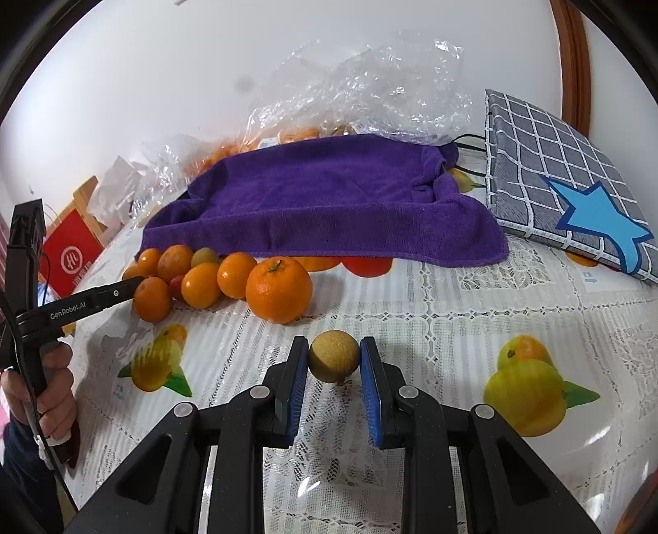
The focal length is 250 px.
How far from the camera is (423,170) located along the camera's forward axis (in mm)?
233

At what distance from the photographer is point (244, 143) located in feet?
1.42

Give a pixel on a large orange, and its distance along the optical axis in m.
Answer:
[279, 290], 0.142 m

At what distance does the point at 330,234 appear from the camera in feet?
0.61

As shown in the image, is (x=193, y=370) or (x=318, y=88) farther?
(x=318, y=88)

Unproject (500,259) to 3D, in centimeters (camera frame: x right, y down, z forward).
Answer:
(12.4, -1.5, 15.9)

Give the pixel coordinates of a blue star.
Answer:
(598, 211)

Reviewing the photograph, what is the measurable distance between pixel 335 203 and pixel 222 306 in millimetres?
144

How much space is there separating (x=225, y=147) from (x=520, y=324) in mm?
563

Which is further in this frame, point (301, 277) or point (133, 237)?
point (133, 237)

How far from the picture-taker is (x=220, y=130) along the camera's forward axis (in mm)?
491

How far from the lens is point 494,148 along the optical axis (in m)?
0.24

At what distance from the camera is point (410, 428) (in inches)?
2.41

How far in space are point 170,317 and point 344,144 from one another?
30.2cm

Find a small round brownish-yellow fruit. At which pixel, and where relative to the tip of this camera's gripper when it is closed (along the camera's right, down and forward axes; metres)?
(333, 355), offset (-0.001, -0.004, -0.023)

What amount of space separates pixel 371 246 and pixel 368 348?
3.82 inches

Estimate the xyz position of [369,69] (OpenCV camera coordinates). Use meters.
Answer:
(0.055, -0.324, 0.286)

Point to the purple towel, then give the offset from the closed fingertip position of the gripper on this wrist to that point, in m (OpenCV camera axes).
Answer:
(329, 197), offset (-0.006, -0.122, 0.124)

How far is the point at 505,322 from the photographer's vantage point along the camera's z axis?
0.420ft

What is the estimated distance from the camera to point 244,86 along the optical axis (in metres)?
0.41
